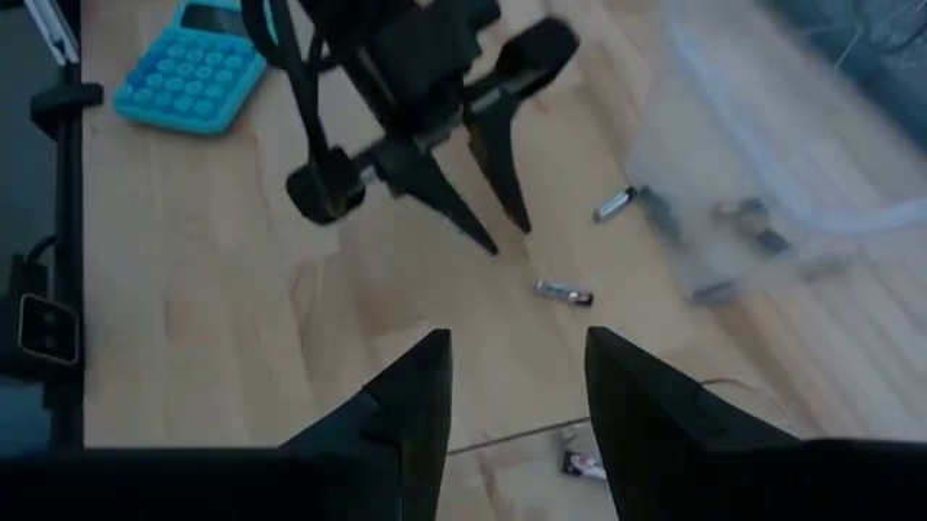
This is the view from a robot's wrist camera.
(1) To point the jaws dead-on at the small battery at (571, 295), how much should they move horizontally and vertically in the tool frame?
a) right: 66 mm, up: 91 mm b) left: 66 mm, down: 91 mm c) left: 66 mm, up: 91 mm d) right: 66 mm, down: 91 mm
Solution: d)
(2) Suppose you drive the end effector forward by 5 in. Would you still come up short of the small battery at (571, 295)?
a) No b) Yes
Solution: b)
